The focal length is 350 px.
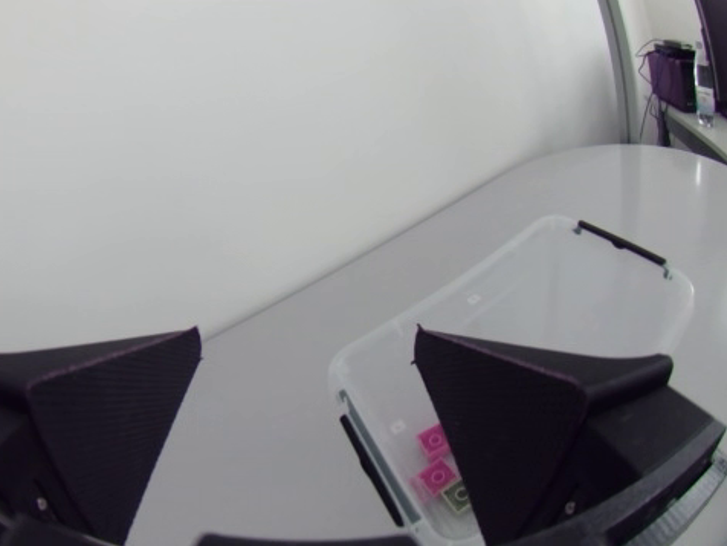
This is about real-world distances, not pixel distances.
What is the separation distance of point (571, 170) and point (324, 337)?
0.700 m

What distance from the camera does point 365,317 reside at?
566 millimetres

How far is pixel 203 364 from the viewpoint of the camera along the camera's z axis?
576mm

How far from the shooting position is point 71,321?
494 millimetres

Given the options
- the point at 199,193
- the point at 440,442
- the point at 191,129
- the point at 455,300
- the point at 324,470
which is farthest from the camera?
the point at 199,193

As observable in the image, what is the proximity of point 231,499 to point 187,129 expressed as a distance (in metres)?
0.554

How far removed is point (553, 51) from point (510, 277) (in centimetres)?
90.1

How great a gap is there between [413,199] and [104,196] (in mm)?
608

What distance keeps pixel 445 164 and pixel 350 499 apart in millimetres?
664

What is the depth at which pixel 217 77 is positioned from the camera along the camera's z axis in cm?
45.8

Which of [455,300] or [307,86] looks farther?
[307,86]

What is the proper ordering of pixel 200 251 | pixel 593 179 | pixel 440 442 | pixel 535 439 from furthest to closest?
1. pixel 593 179
2. pixel 200 251
3. pixel 440 442
4. pixel 535 439

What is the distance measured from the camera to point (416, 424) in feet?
1.249

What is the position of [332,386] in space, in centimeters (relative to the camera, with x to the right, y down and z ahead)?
(-2.2, 8.6, 25.3)

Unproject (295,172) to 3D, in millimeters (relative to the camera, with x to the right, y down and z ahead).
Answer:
(-119, -180, 591)

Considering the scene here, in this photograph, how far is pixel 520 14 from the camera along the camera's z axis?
666mm

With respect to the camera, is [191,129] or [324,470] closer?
[324,470]

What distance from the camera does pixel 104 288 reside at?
1.665 ft

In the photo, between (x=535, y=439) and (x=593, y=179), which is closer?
(x=535, y=439)

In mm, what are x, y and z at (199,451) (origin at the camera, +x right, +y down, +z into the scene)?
(-227, 269, 417)

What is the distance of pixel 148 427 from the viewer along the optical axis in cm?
6.5

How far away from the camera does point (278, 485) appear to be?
35.6 cm

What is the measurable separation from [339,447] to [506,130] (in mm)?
798
